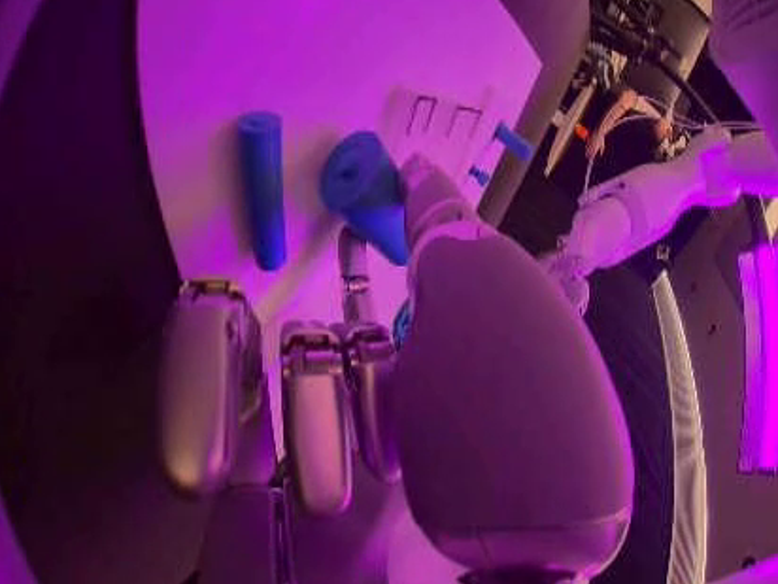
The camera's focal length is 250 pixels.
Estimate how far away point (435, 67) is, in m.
0.126
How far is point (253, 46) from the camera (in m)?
0.055
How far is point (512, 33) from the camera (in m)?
0.162
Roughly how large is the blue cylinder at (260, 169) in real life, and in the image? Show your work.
Real size ≈ 5.0 cm
Edges: (258, 112), (265, 268)
Apparent size = sqrt((265 - 258)^2 + (268 - 112)^2) = 156 px
